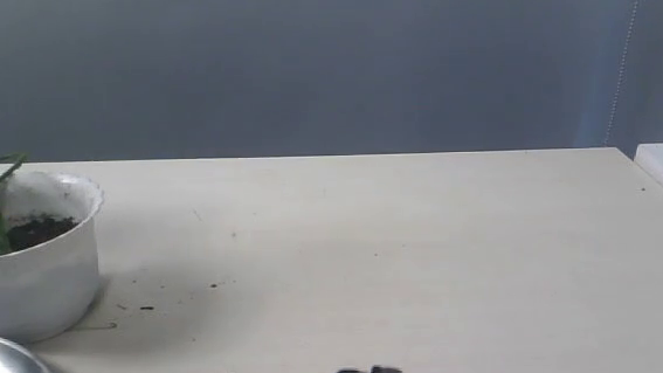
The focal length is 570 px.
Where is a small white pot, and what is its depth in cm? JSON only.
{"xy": [48, 280], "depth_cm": 36.6}
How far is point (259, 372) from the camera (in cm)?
37.8
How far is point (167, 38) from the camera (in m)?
0.762
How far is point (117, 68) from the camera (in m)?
0.778
